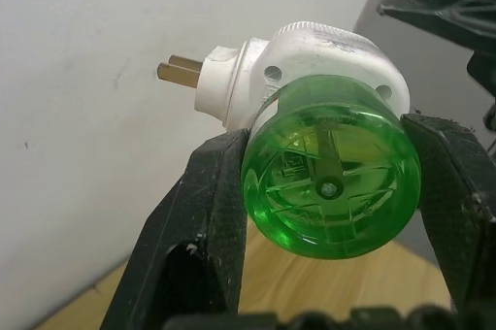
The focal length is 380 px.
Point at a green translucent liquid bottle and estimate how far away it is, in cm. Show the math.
Pixel: (330, 173)
Edges: (330, 76), (330, 258)
Span in pixels = 258 - 76 = 182 px
True span ≈ 4.6 cm
Distance = focal length × true span / span in pixels = 380 × 4.6 / 182 = 9.6 cm
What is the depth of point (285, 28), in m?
0.126
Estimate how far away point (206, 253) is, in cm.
6.2
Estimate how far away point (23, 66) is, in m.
0.173
